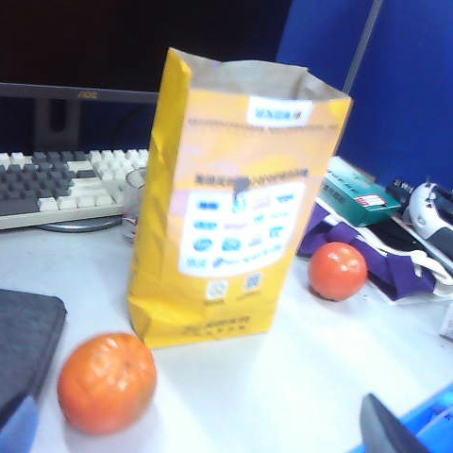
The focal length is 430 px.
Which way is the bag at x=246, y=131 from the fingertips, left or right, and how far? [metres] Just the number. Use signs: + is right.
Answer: 0.014
